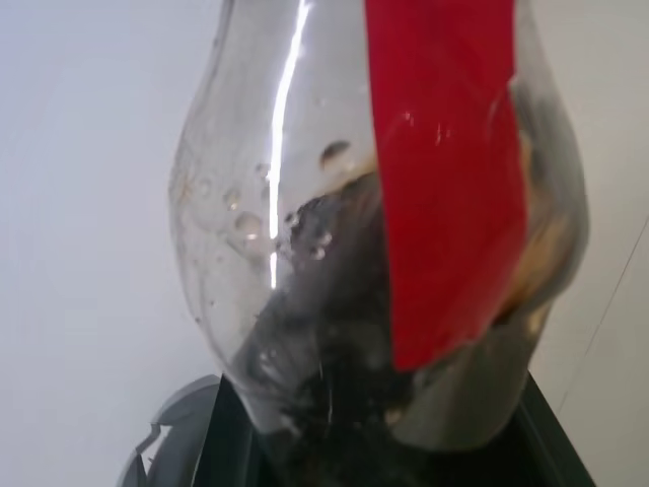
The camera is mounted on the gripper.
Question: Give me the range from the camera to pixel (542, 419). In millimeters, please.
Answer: About 66 mm.

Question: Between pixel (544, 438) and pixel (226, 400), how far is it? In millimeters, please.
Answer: About 53 mm.

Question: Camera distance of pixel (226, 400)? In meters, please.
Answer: About 0.067 m.

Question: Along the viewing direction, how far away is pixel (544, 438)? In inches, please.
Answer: About 2.6 in.

